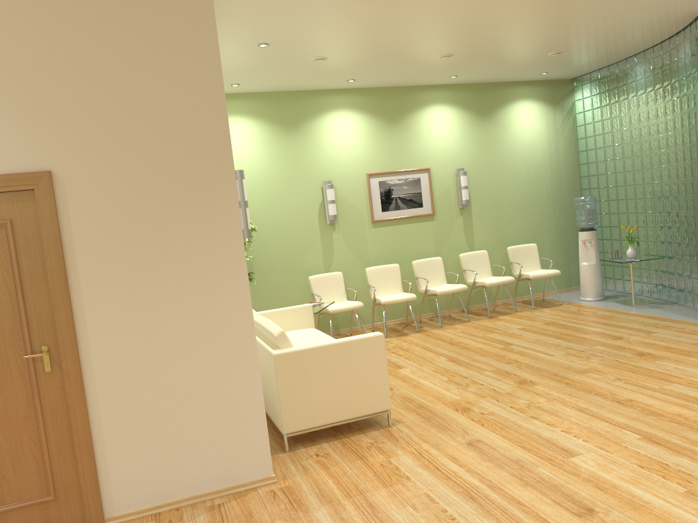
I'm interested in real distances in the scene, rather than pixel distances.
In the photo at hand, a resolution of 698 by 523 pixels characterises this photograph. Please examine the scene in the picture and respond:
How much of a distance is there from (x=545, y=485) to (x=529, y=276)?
538cm

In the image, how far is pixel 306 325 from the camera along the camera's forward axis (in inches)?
255

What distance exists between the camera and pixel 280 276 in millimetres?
8102

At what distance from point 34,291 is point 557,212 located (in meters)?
8.01

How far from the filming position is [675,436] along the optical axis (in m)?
3.97

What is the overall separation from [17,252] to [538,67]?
7129 mm

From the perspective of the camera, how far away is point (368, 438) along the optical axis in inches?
178

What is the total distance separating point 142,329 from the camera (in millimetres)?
3633

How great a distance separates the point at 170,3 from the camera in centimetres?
360

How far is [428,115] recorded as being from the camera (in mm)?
8730

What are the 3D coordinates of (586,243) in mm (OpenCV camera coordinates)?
(3431, -261, 8729)

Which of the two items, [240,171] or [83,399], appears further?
[240,171]

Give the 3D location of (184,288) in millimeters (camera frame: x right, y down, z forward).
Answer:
(-1009, 165, 3704)

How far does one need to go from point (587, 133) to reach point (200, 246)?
7542 millimetres

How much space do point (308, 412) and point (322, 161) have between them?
4512 millimetres

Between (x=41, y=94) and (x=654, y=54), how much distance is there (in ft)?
24.1

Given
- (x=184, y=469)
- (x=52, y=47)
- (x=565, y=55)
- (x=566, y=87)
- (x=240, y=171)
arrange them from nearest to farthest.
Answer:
(x=52, y=47) < (x=184, y=469) < (x=240, y=171) < (x=565, y=55) < (x=566, y=87)

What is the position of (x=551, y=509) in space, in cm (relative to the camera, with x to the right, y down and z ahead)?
(108, 133, 324)

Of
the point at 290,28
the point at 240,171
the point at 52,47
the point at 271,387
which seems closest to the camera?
the point at 52,47

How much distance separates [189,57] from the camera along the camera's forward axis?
144 inches

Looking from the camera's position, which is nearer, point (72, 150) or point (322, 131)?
point (72, 150)

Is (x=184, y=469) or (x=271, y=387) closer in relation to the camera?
(x=184, y=469)

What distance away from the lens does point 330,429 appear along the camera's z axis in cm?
480
